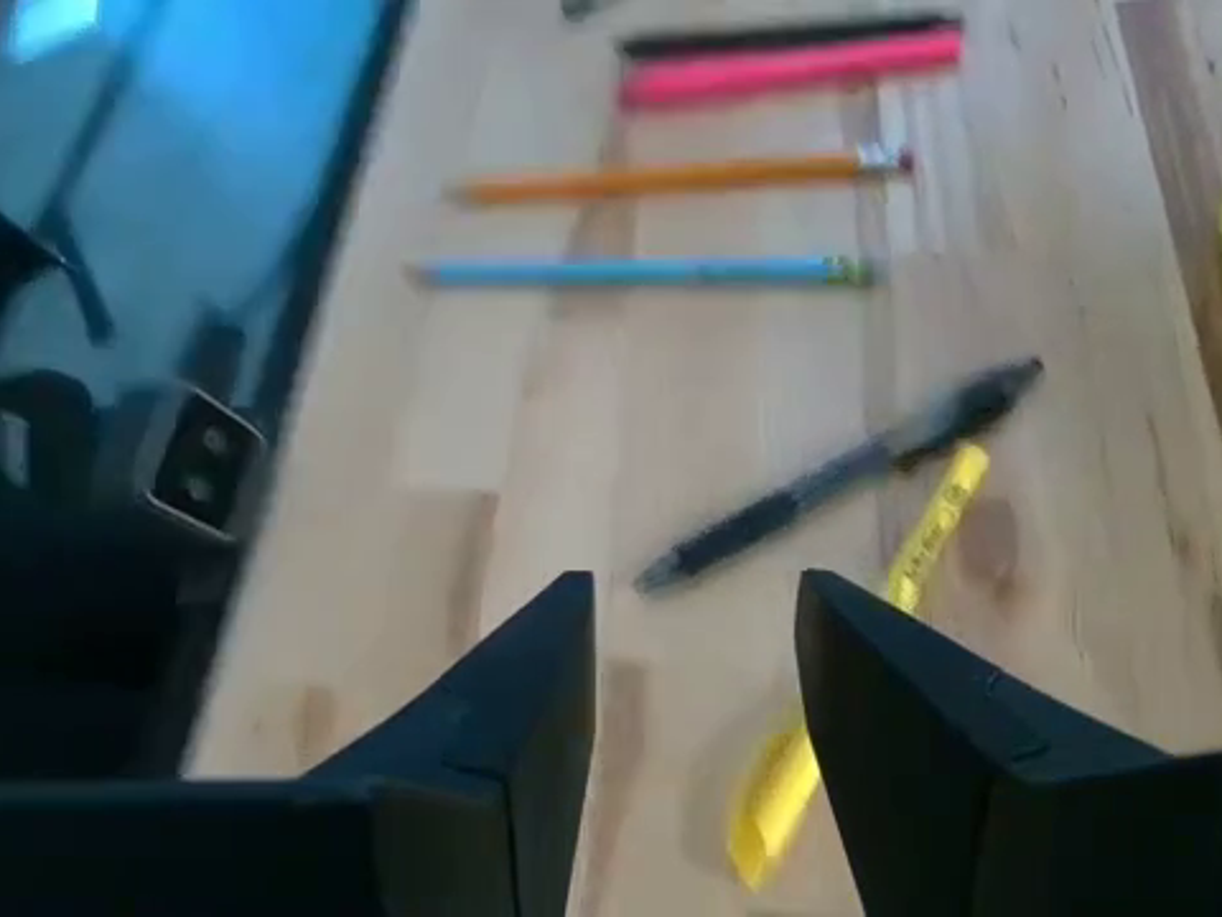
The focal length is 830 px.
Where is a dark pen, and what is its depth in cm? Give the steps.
Location: (978, 403)
Endpoints: (646, 591), (1042, 367)
Apparent span = √((1042 − 646)² + (591 − 367)²) = 455 px
True span ≈ 14.1 cm
Depth = focal length × true span ÷ apparent span = 830 × 14.1 ÷ 455 = 25.7 cm
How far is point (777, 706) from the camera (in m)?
0.232
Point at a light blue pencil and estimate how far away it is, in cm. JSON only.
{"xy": [709, 271], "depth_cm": 30.2}
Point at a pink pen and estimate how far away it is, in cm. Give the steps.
Location: (709, 77)
Endpoints: (623, 89), (962, 46)
Apparent span = √((962 − 623)² + (89 − 46)²) = 342 px
True span ≈ 13.6 cm
Depth = focal length × true span ÷ apparent span = 830 × 13.6 ÷ 342 = 33.0 cm
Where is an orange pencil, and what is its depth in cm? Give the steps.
Location: (838, 166)
Endpoints: (456, 197), (911, 158)
Apparent span = √((911 − 456)² + (197 − 158)²) = 457 px
True span ≈ 18.4 cm
Depth = focal length × true span ÷ apparent span = 830 × 18.4 ÷ 457 = 33.4 cm
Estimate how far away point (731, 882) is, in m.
0.215
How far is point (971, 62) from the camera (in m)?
0.319
